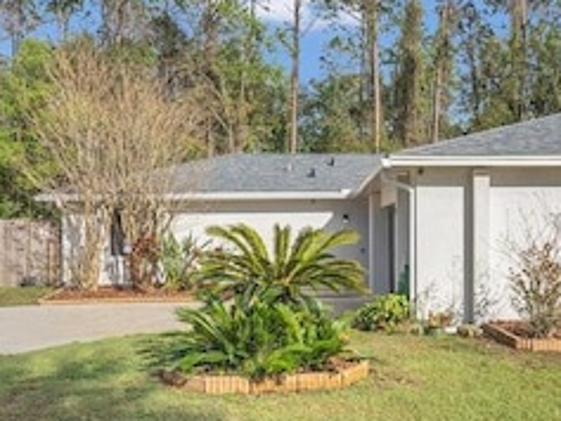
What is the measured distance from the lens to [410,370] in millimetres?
7502

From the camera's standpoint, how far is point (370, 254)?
16607mm

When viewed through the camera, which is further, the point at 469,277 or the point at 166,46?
the point at 166,46

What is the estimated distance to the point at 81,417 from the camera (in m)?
5.84

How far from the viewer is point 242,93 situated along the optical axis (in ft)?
102

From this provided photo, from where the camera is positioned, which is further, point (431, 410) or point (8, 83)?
point (8, 83)

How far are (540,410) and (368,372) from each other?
192cm

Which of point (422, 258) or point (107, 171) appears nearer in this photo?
point (422, 258)

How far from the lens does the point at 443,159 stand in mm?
10001

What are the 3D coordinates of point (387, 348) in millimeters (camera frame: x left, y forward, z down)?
(-1270, 8852, 1643)

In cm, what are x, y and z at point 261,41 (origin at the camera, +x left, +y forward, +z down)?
(70, 3258, -696)

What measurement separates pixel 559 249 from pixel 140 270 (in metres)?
9.41

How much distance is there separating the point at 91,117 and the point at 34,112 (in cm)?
748

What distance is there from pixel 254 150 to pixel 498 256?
2201 centimetres

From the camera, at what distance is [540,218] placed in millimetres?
10341

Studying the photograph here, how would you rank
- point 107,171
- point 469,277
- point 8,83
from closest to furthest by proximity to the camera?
point 469,277 → point 107,171 → point 8,83

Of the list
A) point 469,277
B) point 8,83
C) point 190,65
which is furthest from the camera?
point 190,65

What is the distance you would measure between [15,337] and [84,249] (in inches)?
262

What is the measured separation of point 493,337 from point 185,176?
31.6 feet

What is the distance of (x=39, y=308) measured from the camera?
14.3m

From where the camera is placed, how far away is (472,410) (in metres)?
5.81

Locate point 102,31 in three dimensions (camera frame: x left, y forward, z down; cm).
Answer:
(722, 3288, -728)

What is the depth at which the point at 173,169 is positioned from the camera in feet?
55.5
